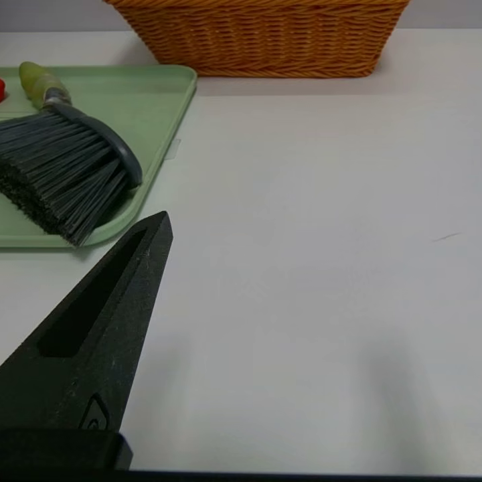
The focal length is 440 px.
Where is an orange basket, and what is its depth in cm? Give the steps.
Location: (262, 36)
Endpoints: (141, 39), (387, 39)
Apparent span = 387 - 141 = 246 px
Real span ≈ 24.0 cm
Distance from the camera = focal length × real span / apparent span = 440 × 24.0 / 246 = 42.9 cm
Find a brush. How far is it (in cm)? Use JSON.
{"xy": [51, 168], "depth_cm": 24.4}
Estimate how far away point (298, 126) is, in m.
0.38
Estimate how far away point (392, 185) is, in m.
0.31
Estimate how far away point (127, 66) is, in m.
0.45
